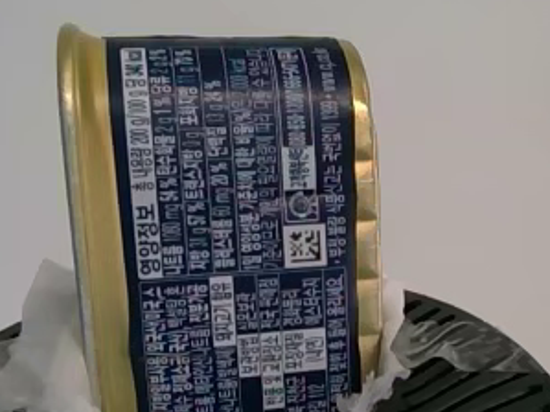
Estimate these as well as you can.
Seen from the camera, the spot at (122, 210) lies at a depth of 10 centimetres.
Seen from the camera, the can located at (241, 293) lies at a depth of 10 centimetres.
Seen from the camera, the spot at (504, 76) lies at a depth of 66 centimetres.
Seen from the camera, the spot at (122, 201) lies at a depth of 10 centimetres.
